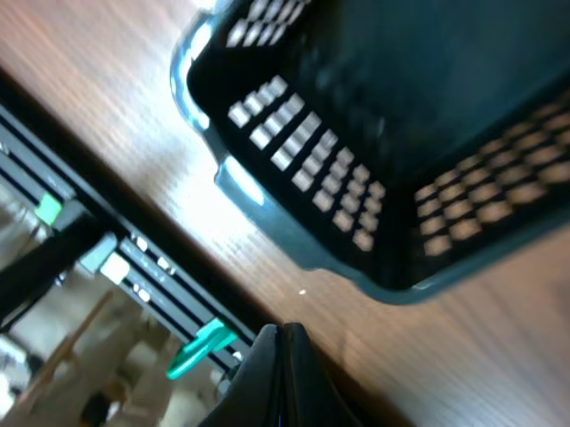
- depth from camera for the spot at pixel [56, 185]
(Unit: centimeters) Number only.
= 26.4
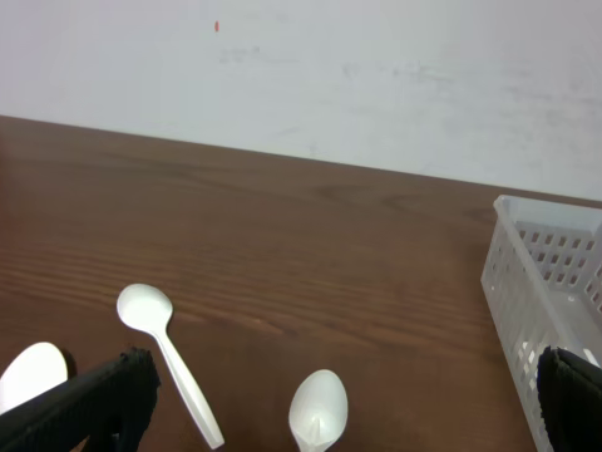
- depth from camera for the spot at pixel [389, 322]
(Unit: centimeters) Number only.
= 34.5
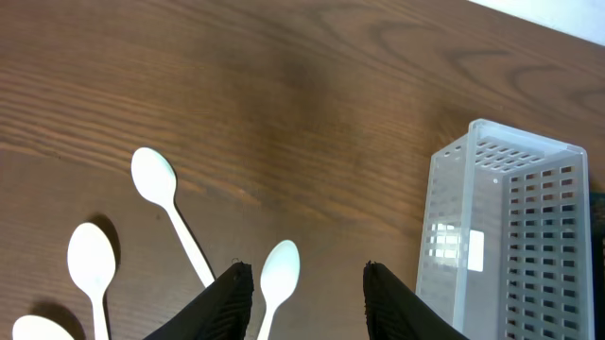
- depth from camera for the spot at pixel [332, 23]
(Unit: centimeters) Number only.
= 39.1
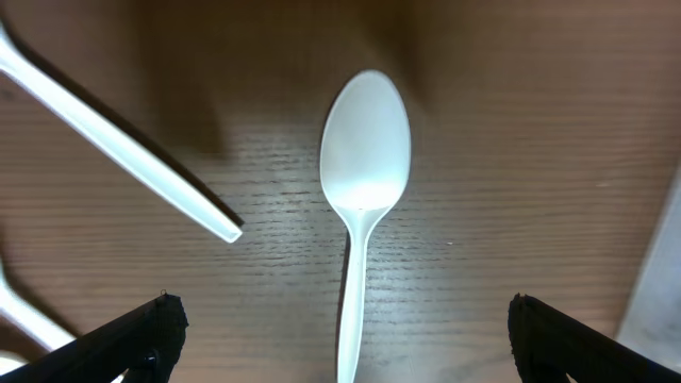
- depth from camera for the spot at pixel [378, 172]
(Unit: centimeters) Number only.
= 14.3
